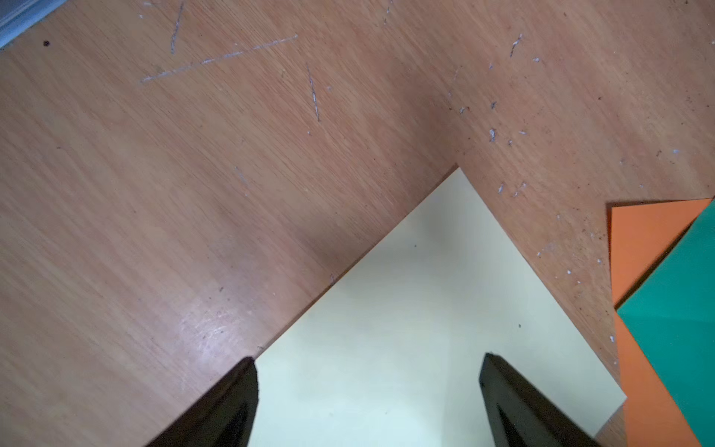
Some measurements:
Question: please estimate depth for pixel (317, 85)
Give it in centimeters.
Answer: About 15.3 cm.

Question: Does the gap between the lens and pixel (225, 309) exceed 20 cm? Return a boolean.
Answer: False

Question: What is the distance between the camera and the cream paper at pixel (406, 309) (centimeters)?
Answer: About 15.6 cm.

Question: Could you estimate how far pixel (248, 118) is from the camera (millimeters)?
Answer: About 146 mm.

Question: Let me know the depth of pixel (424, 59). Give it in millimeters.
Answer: About 164 mm.

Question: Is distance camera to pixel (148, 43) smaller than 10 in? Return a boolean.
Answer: True

